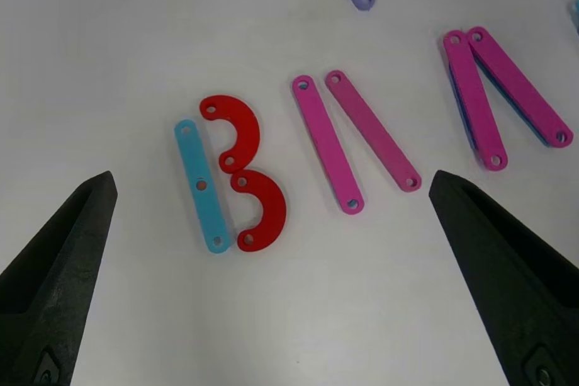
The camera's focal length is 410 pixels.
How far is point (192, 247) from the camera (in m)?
0.356
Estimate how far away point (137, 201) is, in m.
0.363
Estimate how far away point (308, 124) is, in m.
0.354
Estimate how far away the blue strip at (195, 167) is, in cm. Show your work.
Physical size ≈ 12.0 cm
Endpoints: (182, 121), (221, 253)
Size in pixels = √((221 - 182)² + (253 - 121)²) = 138 px
Depth = focal length · physical size / size in pixels = 410 · 12.0 / 138 = 35.7 cm
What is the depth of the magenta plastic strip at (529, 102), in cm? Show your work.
Physical size ≈ 12.9 cm
Endpoints: (469, 31), (566, 145)
Size in pixels = √((566 - 469)² + (145 - 31)²) = 150 px
Depth = focal length · physical size / size in pixels = 410 · 12.9 / 150 = 35.3 cm
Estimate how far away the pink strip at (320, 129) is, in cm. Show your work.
Physical size ≈ 13.1 cm
Endpoints: (298, 76), (356, 213)
Size in pixels = √((356 - 298)² + (213 - 76)²) = 149 px
Depth = focal length · physical size / size in pixels = 410 · 13.1 / 149 = 36.0 cm
